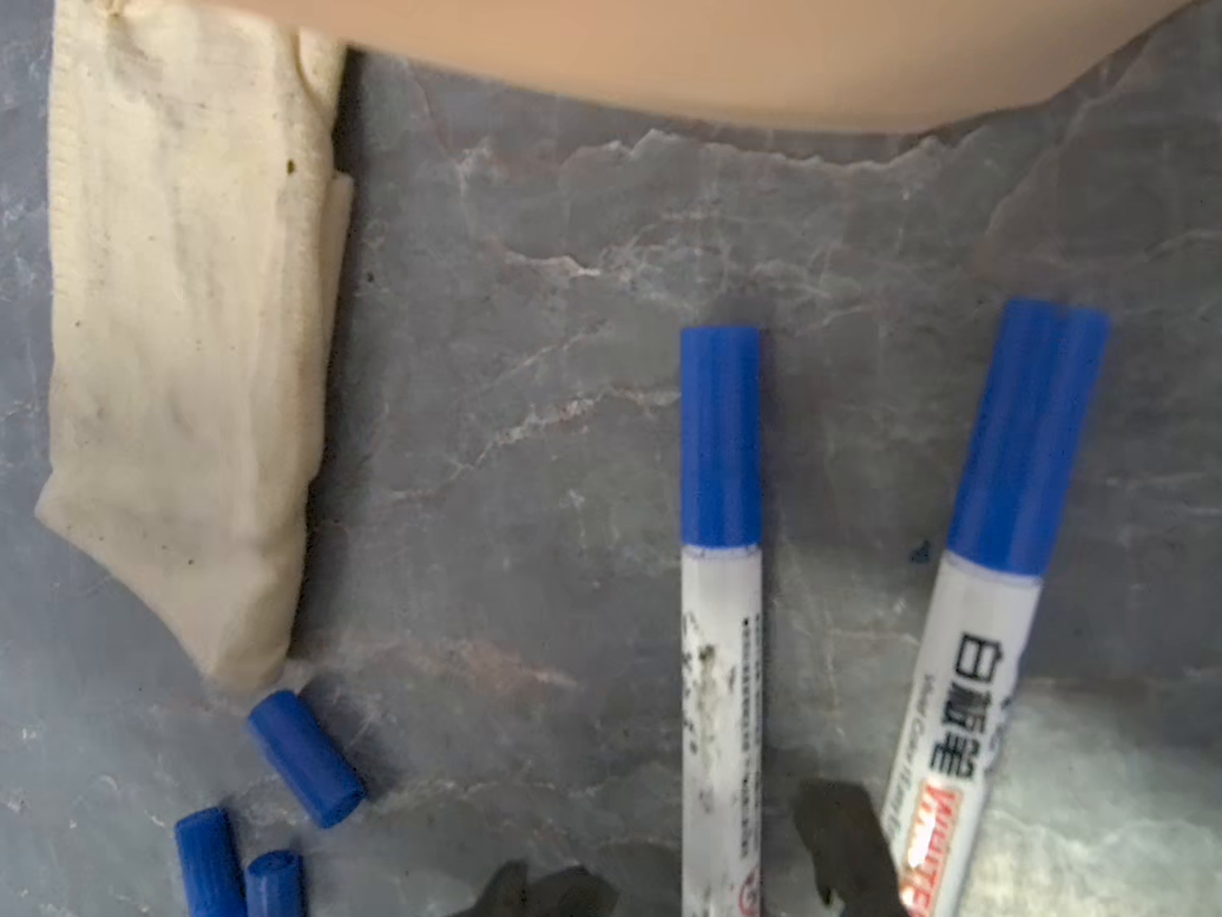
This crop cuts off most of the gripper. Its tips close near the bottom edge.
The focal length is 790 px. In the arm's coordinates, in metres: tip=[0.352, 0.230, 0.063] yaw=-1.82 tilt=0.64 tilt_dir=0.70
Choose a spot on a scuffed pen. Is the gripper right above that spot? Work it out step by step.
Scuffed pen: pixel (722, 753)
Where the gripper would land: (829, 735)
Gap right in the picture ≈ -0.014 m
Gap up in the picture ≈ -0.001 m
Picture right, in the arm's axes = (cos(yaw), sin(yaw)) = (cos(-1.82), sin(-1.82)) = (-0.247, -0.969)
Picture up, in the arm's axes = (-sin(yaw), cos(yaw)) = (0.969, -0.247)
Move = gap right × picture right + gap up × picture up = -0.014 × (-0.247, -0.969) + (-0.001) × (0.969, -0.247) = (0.002, 0.014) m
Target = tip + move = (0.352, 0.230) + (0.002, 0.014) = (0.354, 0.244) m
Distance to move = √(0.002² + 0.014²) = 0.014 m
Lined up (within 0.02 m)? 0.014 < 0.02, so yes
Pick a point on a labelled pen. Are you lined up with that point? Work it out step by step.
Labelled pen: pixel (970, 676)
Where the gripper would land: (829, 735)
Gap right in the picture ≈ 0.025 m
Gap up in the picture ≈ 0.020 m
Picture right, in the arm's axes = (cos(yaw), sin(yaw)) = (cos(-1.82), sin(-1.82)) = (-0.247, -0.969)
Picture up, in the arm's axes = (-sin(yaw), cos(yaw)) = (0.969, -0.247)
Move = gap right × picture right + gap up × picture up = 0.025 × (-0.247, -0.969) + 0.020 × (0.969, -0.247) = (0.013, -0.029) m
Target = tip + move = (0.352, 0.230) + (0.013, -0.029) = (0.365, 0.201) m
Distance to move = √(0.013² + (-0.029)²) = 0.032 m
Lined up (within 0.02 m)? 0.032 ≥ 0.02, so no
